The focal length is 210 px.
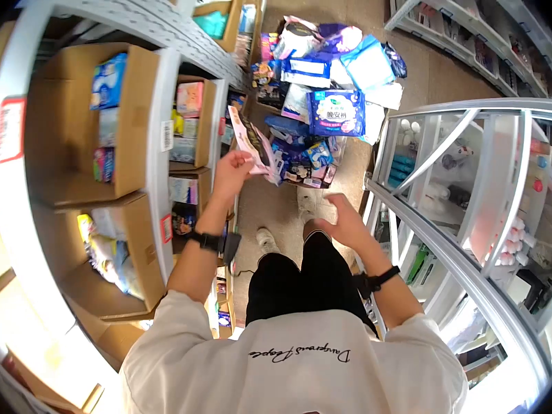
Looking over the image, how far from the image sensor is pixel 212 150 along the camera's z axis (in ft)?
2.39

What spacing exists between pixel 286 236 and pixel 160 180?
102.2 centimetres

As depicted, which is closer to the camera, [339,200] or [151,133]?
[151,133]

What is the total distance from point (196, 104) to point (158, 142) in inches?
11.08

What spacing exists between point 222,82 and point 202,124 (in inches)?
7.39

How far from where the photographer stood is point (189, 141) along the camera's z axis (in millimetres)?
670

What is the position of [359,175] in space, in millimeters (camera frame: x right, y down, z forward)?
(498, -187, 1189)

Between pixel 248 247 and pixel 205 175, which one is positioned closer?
pixel 205 175

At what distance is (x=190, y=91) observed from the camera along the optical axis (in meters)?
0.58

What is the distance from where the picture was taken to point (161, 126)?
38.0 centimetres

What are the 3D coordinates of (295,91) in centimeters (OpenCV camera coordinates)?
(6.6, -38.8, 64.1)

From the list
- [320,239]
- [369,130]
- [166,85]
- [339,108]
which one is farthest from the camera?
[320,239]

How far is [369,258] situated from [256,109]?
1.01m

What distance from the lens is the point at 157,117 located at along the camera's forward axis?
36.7 cm

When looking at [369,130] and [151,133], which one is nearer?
[151,133]

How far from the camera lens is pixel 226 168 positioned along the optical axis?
1.441 feet

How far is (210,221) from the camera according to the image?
416 millimetres

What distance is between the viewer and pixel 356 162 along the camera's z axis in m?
1.18

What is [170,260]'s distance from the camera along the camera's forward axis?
0.53 metres

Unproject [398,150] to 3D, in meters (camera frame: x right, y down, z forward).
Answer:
(0.621, -0.283, 0.918)

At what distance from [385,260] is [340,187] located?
858 millimetres

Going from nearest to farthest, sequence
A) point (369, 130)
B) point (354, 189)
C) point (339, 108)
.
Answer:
point (339, 108)
point (369, 130)
point (354, 189)

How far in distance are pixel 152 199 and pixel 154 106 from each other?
0.689 ft
